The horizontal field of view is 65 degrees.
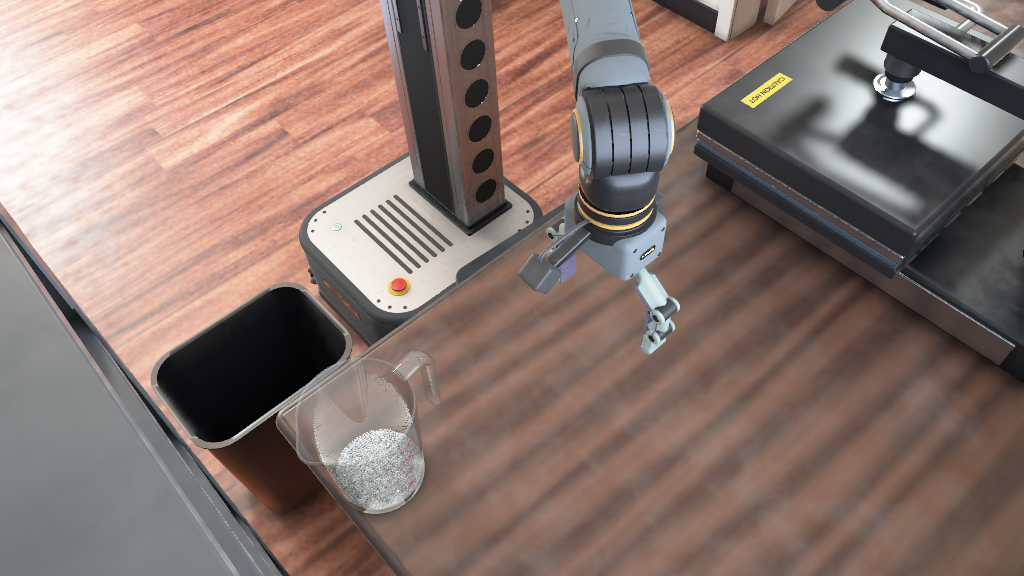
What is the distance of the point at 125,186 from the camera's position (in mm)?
2263

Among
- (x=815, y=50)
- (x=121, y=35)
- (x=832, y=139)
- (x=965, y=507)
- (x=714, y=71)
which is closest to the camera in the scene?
(x=965, y=507)

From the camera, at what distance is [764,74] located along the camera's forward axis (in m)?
1.048

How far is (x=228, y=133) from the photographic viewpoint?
2.382m

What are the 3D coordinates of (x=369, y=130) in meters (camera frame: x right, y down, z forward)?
(-0.417, -0.461, 2.364)

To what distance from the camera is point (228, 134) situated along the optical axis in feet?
7.807

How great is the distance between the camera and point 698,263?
1.081 meters

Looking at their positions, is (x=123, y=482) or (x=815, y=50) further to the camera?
(x=815, y=50)

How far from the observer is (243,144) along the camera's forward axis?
2350mm

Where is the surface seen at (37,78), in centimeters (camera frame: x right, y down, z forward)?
(-151.7, -67.0, 258.4)

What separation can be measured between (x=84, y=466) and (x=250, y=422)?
1393mm

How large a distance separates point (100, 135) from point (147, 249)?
52.8cm

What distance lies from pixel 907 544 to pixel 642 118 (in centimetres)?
56.6

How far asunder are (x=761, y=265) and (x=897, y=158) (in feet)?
0.702

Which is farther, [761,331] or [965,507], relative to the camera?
[761,331]

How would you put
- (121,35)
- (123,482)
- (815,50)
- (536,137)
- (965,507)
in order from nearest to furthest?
(123,482), (965,507), (815,50), (536,137), (121,35)

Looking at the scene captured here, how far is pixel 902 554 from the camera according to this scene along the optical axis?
83.5 cm

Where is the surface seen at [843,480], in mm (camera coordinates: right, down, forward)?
(364, 211, 886)

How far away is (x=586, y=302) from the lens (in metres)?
1.049

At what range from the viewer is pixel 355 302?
66.21 inches

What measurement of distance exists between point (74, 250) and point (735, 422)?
185.9 cm

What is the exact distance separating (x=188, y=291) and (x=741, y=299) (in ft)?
4.847

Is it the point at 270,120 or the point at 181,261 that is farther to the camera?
the point at 270,120
